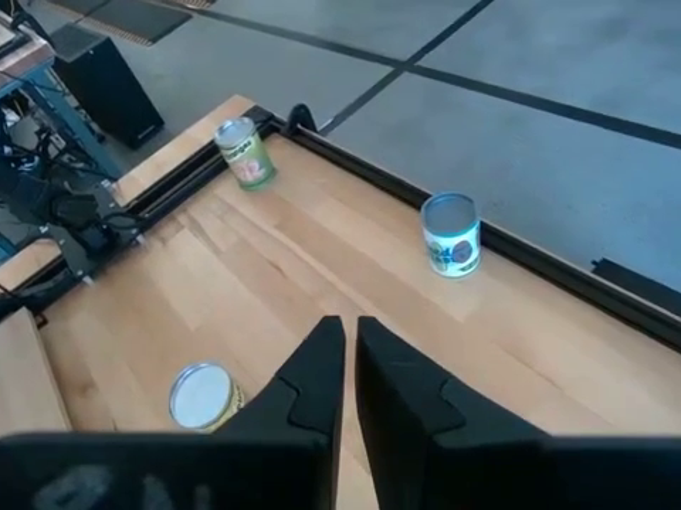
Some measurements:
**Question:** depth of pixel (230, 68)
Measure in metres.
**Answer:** 2.909 metres.

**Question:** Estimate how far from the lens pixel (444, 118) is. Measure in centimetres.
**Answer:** 208.0 centimetres.

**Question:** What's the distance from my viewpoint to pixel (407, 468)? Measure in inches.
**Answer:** 2.5 inches.

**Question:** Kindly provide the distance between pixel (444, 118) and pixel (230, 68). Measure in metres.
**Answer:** 1.555 metres.

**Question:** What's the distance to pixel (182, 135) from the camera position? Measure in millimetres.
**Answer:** 927 millimetres.

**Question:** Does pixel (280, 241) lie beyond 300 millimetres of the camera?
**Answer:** Yes.

